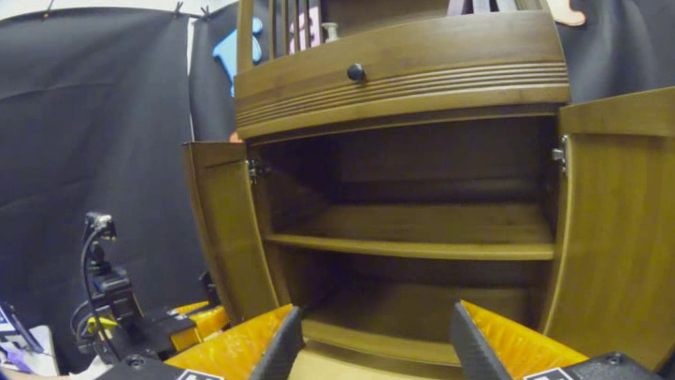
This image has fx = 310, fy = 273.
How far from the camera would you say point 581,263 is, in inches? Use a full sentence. The depth of point 581,263 is 8.8 inches.
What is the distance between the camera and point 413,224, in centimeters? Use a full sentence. Point 413,224 lies at roughly 54.4 centimeters from the camera.
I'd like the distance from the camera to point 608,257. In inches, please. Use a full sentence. The distance between the lens and point 608,257 is 6.6 inches.
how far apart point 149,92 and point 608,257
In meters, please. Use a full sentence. Going straight from point 149,92 to point 608,257 covers 1.212 meters.
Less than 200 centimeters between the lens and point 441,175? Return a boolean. True
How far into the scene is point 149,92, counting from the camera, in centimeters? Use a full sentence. The camera is separated from point 149,92 by 84.7 centimeters.
